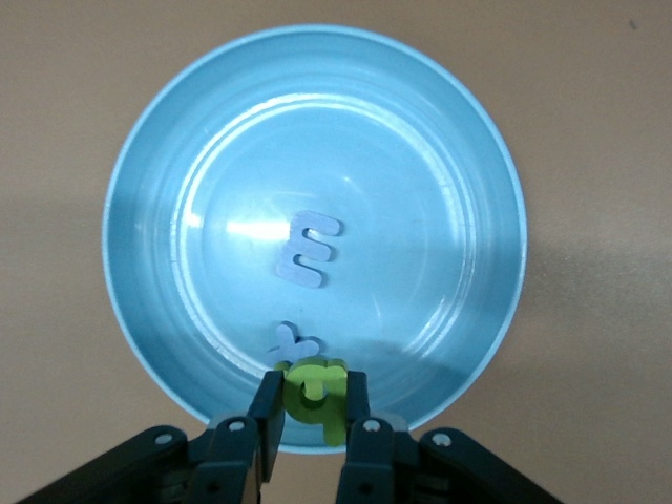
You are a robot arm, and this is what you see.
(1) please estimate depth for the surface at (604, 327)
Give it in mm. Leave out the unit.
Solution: 203
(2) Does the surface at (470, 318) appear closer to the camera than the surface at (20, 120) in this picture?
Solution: Yes
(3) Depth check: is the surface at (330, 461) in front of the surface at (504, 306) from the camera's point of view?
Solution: No
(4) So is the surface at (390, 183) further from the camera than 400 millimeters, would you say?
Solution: No
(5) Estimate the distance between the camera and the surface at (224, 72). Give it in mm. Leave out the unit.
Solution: 197
